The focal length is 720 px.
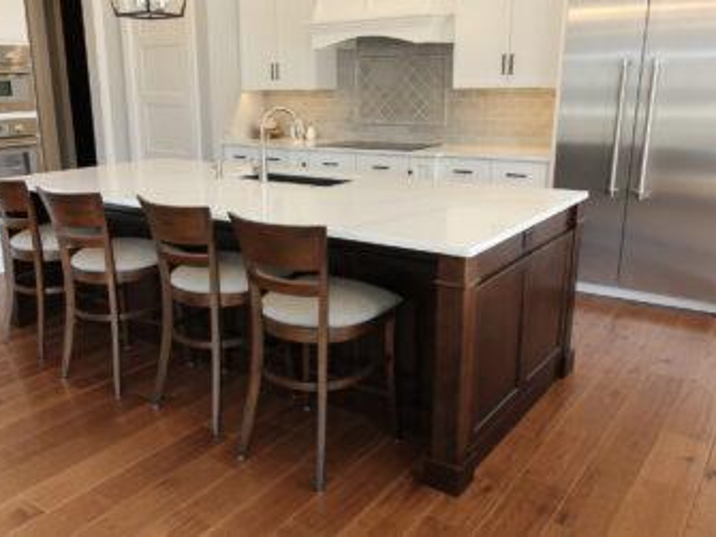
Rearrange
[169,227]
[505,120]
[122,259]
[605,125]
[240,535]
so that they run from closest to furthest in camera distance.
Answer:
[240,535], [169,227], [122,259], [605,125], [505,120]

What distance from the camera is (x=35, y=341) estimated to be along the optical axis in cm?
379

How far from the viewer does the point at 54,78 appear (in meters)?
7.58

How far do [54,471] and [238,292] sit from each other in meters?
0.93

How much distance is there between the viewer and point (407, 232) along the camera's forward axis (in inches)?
95.5

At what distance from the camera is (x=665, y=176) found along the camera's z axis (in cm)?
435

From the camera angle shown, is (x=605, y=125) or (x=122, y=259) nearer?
(x=122, y=259)

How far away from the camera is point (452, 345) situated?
7.77 ft

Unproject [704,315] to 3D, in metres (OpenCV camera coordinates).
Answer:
(1.99, 0.27, 4.42)

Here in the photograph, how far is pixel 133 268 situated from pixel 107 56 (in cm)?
377

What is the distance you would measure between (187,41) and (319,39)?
3.94ft

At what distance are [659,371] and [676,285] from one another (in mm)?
1112

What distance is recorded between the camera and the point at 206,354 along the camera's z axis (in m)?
3.53

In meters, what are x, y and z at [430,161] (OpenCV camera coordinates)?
(0.49, -0.74, 5.06)

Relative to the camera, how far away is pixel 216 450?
8.88ft

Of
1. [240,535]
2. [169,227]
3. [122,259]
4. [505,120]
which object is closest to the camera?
[240,535]

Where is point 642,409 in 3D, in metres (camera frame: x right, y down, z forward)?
(1.18, 0.59, 3.15)

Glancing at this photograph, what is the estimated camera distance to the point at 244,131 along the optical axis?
6.30 m

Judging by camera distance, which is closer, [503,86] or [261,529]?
[261,529]

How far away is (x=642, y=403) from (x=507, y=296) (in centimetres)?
98

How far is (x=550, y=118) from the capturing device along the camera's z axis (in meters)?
5.18

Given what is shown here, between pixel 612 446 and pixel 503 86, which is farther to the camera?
pixel 503 86

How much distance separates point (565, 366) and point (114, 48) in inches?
189
